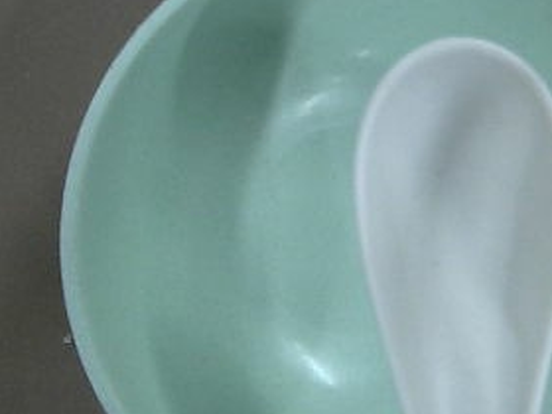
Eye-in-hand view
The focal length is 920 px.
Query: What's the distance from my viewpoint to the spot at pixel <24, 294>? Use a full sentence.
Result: The spot at pixel <24, 294> sits 236 mm from the camera.
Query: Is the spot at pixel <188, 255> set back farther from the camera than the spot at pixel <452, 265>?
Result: yes
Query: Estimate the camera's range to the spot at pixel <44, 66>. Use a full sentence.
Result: The spot at pixel <44, 66> lies at roughly 238 mm from the camera.
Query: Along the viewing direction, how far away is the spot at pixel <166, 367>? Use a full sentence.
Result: The z-distance from the camera to the spot at pixel <166, 367> is 208 mm.
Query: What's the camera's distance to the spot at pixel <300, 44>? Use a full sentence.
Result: The spot at pixel <300, 44> lies at roughly 219 mm from the camera.
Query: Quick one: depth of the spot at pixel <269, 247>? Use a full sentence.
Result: The camera sees the spot at pixel <269, 247> at a depth of 234 mm.
